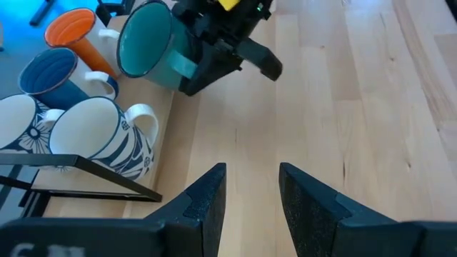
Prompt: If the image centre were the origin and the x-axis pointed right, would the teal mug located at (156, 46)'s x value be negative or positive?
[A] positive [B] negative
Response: B

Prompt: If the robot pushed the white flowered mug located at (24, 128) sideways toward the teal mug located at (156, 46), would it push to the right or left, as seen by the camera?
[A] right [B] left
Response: A

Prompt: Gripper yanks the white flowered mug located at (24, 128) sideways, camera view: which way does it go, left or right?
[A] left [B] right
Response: B

